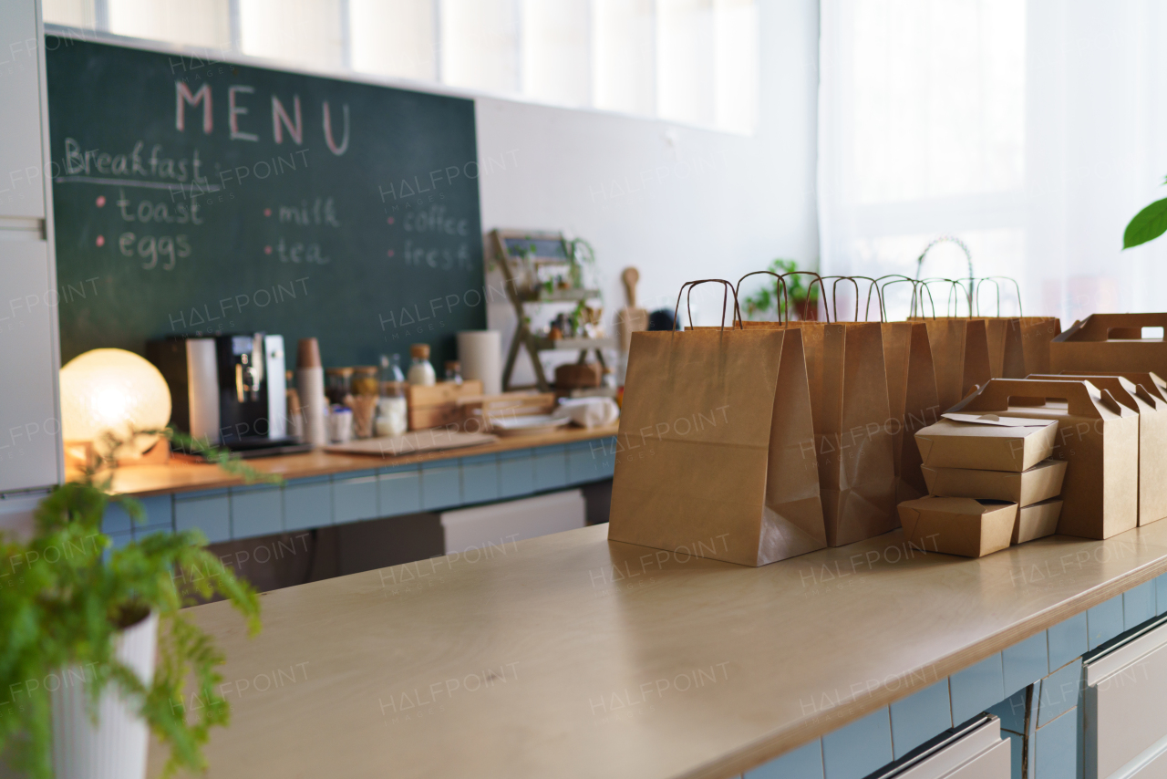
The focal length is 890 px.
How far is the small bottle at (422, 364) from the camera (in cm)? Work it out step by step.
Opposite edges: (421, 343), (421, 385)
Real span ≈ 14.2 cm
Apparent span = 385 - 343 = 42 px
Depth = focal length * real span / apparent span = 890 * 14.2 / 42 = 300.9 cm
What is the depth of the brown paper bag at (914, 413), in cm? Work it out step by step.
Opposite edges: (906, 321), (921, 496)
Real span ≈ 25.7 cm
Apparent span = sqrt((921 - 906)^2 + (496 - 321)^2) = 176 px
Depth = focal length * real span / apparent span = 890 * 25.7 / 176 = 130.0 cm
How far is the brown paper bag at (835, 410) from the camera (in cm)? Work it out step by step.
Opposite edges: (816, 275), (882, 533)
Real span ≈ 35.2 cm
Apparent span = sqrt((882 - 816)^2 + (533 - 275)^2) = 266 px
Depth = focal length * real span / apparent span = 890 * 35.2 / 266 = 117.8 cm
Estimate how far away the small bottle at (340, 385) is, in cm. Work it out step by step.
Opposite edges: (338, 367), (338, 404)
Real span ≈ 12.2 cm
Apparent span = 404 - 367 = 37 px
Depth = focal length * real span / apparent span = 890 * 12.2 / 37 = 293.5 cm
